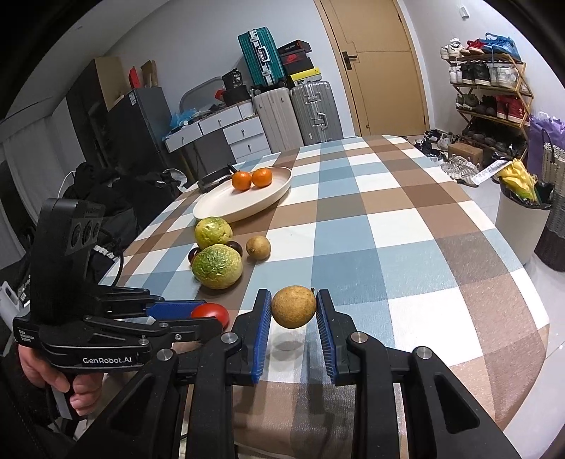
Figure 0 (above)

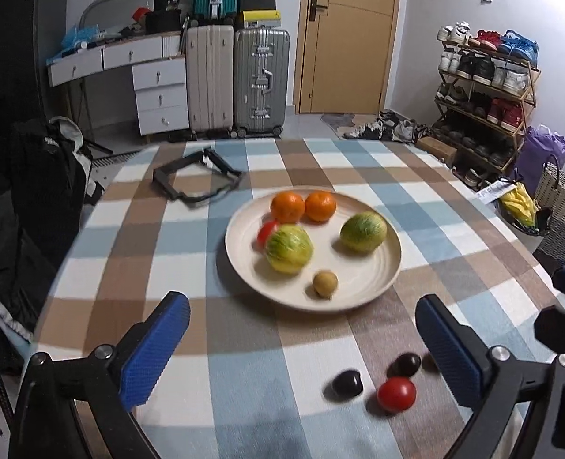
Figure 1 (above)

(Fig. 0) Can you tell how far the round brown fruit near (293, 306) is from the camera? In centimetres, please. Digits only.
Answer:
11.5
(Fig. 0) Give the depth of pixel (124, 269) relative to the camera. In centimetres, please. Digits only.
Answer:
34.8
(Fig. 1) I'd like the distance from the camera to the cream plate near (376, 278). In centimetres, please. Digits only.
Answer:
31.3
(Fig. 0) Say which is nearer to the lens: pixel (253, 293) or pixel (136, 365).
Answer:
pixel (136, 365)
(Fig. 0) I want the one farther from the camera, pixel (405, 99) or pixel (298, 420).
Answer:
pixel (405, 99)
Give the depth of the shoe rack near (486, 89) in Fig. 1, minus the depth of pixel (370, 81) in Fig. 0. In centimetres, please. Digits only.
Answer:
-62.1
